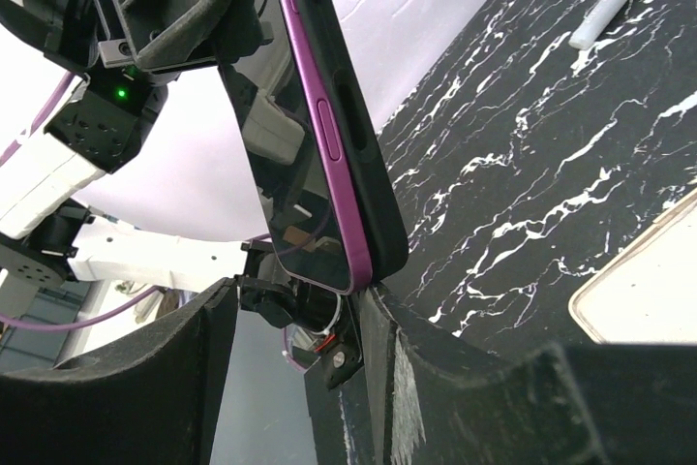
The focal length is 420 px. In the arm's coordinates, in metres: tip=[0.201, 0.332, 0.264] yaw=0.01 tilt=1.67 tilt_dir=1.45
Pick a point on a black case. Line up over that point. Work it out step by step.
Black case: pixel (378, 207)
Going straight down, the gripper lands at: (625, 454)
Error right in the image ~ 0.044 m (measured parallel to the ground, though from here the point appears left of the landing spot)
Error up in the image ~ 0.000 m
Image right, in the arm's axes = (cos(yaw), sin(yaw)) = (cos(0.01), sin(0.01)) = (1.000, 0.010)
Image up, in the arm's axes = (-sin(yaw), cos(yaw)) = (-0.010, 1.000)
Move = error right * image right + error up * image up = 0.044 * (1.000, 0.010) + 0.000 * (-0.010, 1.000) = (0.044, 0.000) m
Target = tip + move = (0.201, 0.332) + (0.044, 0.000) = (0.245, 0.332) m
Length of the move = sqrt(0.044**2 + 0.000**2) = 0.044 m
Lined up before the move (within 0.02 m)? 0.044 >= 0.02, so no
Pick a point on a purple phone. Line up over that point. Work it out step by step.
Purple phone: pixel (276, 89)
Going straight down, the gripper lands at: (625, 454)
Error right in the image ~ 0.042 m (measured parallel to the ground, though from here the point appears left of the landing spot)
Error up in the image ~ 0.033 m
Image right, in the arm's axes = (cos(yaw), sin(yaw)) = (cos(0.01), sin(0.01)) = (1.000, 0.010)
Image up, in the arm's axes = (-sin(yaw), cos(yaw)) = (-0.010, 1.000)
Move = error right * image right + error up * image up = 0.042 * (1.000, 0.010) + 0.033 * (-0.010, 1.000) = (0.042, 0.033) m
Target = tip + move = (0.201, 0.332) + (0.042, 0.033) = (0.243, 0.365) m
Length of the move = sqrt(0.042**2 + 0.033**2) = 0.053 m
Lined up before the move (within 0.02 m)? 0.053 >= 0.02, so no
